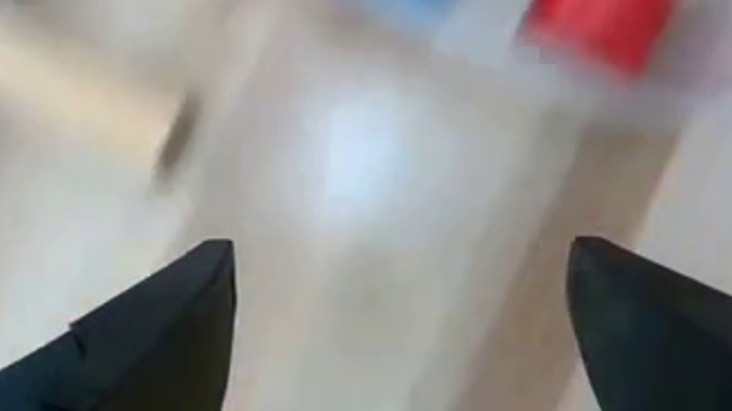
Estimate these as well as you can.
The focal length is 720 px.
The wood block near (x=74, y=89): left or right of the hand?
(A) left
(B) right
A
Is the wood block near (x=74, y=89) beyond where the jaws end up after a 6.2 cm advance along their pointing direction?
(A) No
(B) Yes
B
